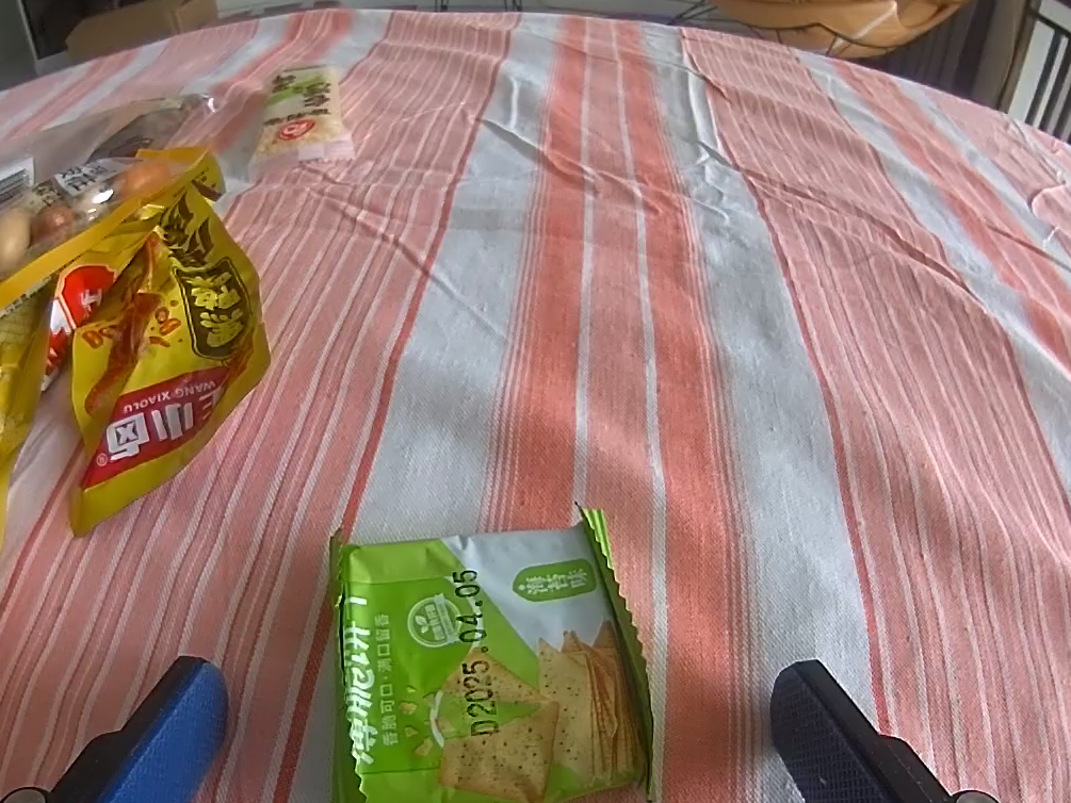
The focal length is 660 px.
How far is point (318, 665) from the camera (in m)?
0.117
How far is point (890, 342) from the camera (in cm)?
17.1
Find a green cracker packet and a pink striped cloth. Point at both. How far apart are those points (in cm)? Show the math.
Green cracker packet: at (491, 656), depth ≈ 10.8 cm
Pink striped cloth: at (894, 402), depth ≈ 15.6 cm
Difference in the image plane ≈ 12.2 cm
Depth difference = 15.6 − 10.8 = 4.8 cm
Distance = √(difference in the image plane² + depth difference²) = √(12.2² + 4.8²) = 13.1 cm
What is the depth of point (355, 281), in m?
0.185
